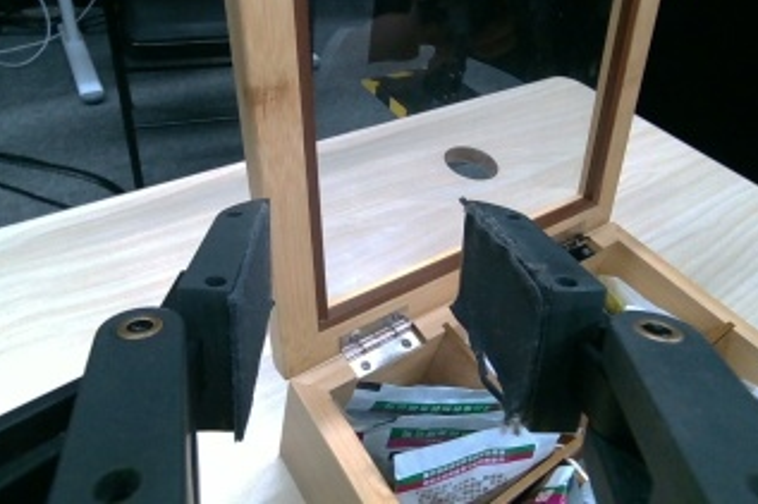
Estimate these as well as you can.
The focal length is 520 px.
true width of the hinge at (386, 340) - 1.9 centimeters
